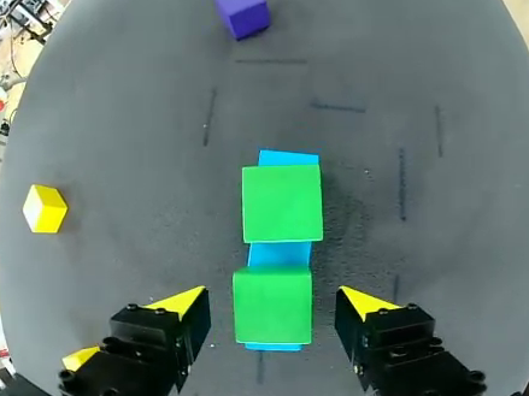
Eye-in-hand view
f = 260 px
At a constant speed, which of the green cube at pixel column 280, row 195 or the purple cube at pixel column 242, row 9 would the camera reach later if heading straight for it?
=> the purple cube
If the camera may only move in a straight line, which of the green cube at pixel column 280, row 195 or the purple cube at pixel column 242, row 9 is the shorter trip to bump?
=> the green cube
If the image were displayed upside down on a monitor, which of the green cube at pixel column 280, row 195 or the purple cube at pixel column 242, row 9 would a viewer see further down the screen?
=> the purple cube
